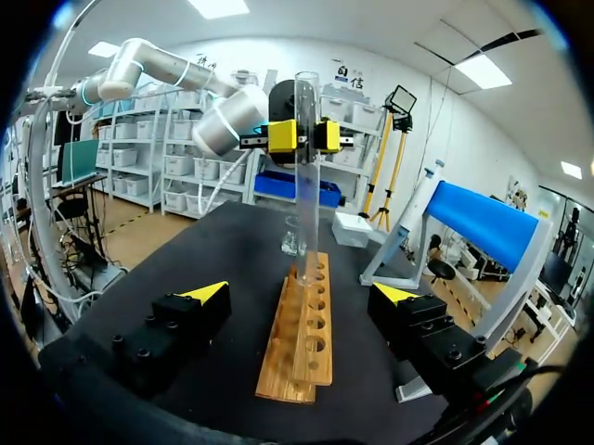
| far object the spot at pixel 447,232 vs the spot at pixel 289,59 | the spot at pixel 447,232 |
| the spot at pixel 180,292 range from camera | 0.28 meters |
| depth reading for the spot at pixel 342,105 | 1.65 meters |
| lens-to-spot at pixel 205,195 distance | 2.07 meters |
| sensor-to-spot at pixel 431,213 distance | 0.29 meters |
| est. distance the spot at pixel 205,195 to the spot at pixel 431,213 | 2.23 meters |
| depth reading for the spot at pixel 157,159 | 2.26 meters |
